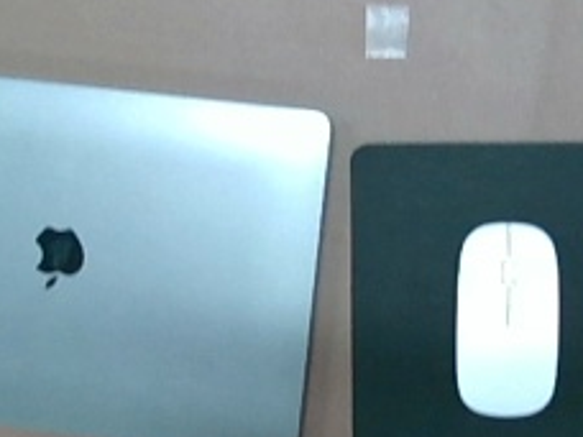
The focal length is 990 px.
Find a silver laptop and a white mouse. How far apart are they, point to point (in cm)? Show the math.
Silver laptop: at (60, 259), depth ~ 59.2 cm
White mouse: at (507, 310), depth ~ 58.4 cm
Difference in the image plane ~ 26.8 cm
Depth difference = 59.2 - 58.4 = 0.8 cm
Straight-line distance = sqrt(difference in the image plane**2 + depth difference**2) = sqrt(26.8**2 + 0.8**2) = 26.8 cm
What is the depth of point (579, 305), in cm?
58.1
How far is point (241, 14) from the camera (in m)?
0.583
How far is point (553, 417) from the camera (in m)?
0.588
